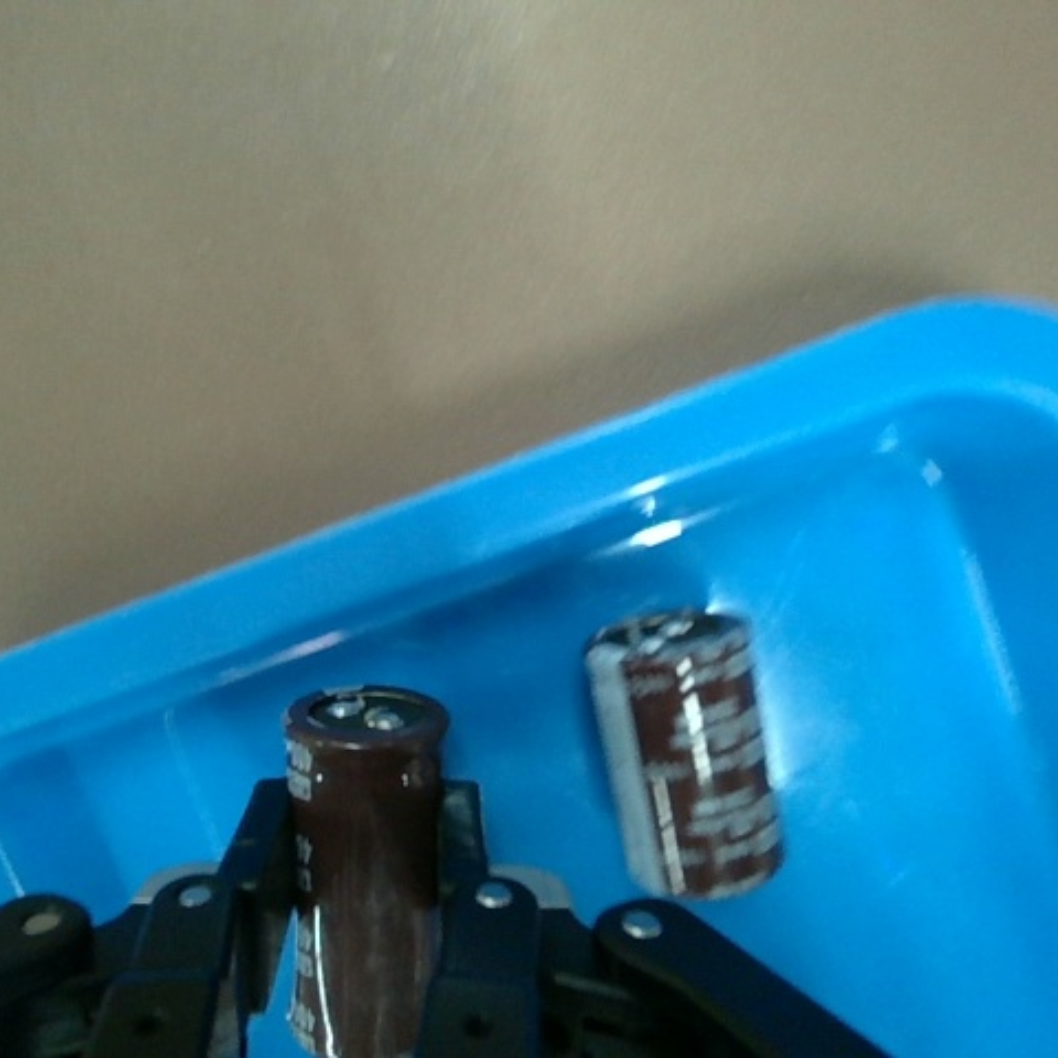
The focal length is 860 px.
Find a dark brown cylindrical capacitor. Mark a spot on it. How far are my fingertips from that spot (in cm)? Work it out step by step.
Where the fingertips would meet: at (365, 861), depth ~ 16.4 cm
Dark brown cylindrical capacitor: at (668, 673), depth ~ 14.6 cm
Forward = object depth - fingertip depth = 14.6 - 16.4 = -1.8 cm
Right of the fingertips ~ 5.3 cm
Down from the fingertips ~ -3.9 cm
Total distance = sqrt(forward**2 + right**2 + down**2) = sqrt((-1.8)**2 + 5.3**2 + (-3.9)**2) = 6.8 cm
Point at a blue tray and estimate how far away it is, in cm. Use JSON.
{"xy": [893, 494], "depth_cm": 16.4}
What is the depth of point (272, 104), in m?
0.17
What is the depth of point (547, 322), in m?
0.17
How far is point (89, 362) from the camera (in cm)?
18.0
